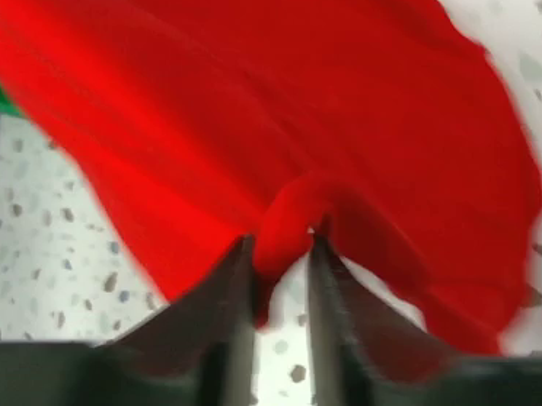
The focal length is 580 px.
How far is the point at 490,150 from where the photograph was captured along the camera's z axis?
347mm

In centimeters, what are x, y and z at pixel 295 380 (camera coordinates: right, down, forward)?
(1.9, 13.8, 45.2)

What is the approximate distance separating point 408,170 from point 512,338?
4.77 inches

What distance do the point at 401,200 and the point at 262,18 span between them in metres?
0.15

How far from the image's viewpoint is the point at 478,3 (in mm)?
368

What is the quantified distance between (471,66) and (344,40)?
8.5 centimetres

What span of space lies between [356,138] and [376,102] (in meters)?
0.03

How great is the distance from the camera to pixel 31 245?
0.70 m

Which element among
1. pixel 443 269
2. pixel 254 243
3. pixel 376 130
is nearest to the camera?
pixel 254 243

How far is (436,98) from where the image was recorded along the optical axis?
0.36m

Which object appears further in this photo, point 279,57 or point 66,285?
point 66,285

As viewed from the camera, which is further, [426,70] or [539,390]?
[426,70]

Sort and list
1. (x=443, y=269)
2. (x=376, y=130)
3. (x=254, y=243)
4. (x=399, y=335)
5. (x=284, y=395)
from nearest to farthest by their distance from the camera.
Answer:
1. (x=399, y=335)
2. (x=254, y=243)
3. (x=443, y=269)
4. (x=376, y=130)
5. (x=284, y=395)

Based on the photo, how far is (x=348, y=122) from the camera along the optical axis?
36.0 centimetres

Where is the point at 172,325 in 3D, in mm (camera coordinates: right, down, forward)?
(-15, 18, 87)

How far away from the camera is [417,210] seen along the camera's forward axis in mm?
340

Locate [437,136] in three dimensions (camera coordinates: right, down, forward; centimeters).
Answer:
(10.4, -4.2, 35.4)

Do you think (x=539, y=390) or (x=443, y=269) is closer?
(x=539, y=390)

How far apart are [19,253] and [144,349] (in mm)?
704

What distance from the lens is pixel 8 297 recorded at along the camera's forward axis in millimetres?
729

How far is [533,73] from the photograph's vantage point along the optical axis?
13.61 inches

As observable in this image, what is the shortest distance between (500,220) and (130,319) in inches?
14.94

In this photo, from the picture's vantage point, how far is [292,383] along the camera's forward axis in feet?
1.49
